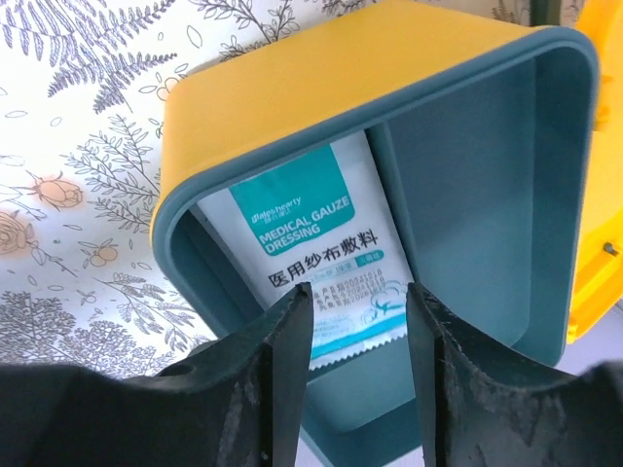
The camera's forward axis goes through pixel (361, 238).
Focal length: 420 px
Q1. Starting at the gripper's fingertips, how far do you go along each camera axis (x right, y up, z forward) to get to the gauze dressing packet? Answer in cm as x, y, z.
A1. (-2.0, 2.5, -0.1)

